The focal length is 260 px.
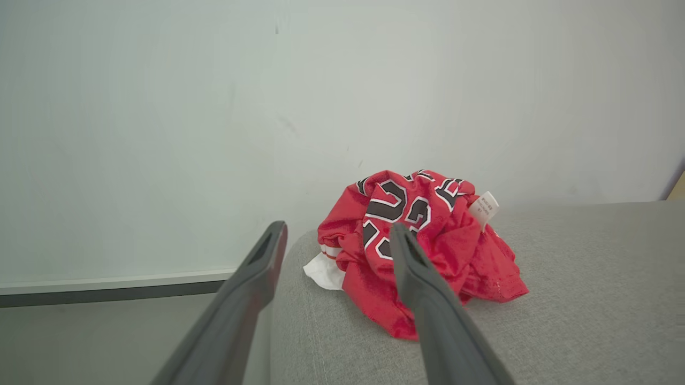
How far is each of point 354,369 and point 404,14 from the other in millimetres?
574

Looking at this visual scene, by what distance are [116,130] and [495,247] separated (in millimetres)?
624

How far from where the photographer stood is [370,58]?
50.2cm

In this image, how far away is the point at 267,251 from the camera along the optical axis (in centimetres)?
9.1

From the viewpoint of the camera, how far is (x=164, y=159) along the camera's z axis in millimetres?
508

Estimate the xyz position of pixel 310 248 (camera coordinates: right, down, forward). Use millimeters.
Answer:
(-42, 45, 344)

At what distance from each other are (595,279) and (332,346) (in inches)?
10.82

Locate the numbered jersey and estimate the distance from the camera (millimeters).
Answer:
[428, 206], 225 millimeters

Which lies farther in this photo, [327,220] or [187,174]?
[187,174]

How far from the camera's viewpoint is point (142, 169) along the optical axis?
0.507 m

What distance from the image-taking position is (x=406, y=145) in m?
0.605

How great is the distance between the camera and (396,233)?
101 mm

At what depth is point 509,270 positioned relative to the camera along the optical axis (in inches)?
8.61

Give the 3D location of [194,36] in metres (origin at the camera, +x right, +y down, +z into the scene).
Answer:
(-0.247, -0.298, 0.428)

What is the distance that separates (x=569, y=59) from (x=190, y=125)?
842mm

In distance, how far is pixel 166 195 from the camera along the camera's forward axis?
0.542m

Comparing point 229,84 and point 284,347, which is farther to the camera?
point 229,84
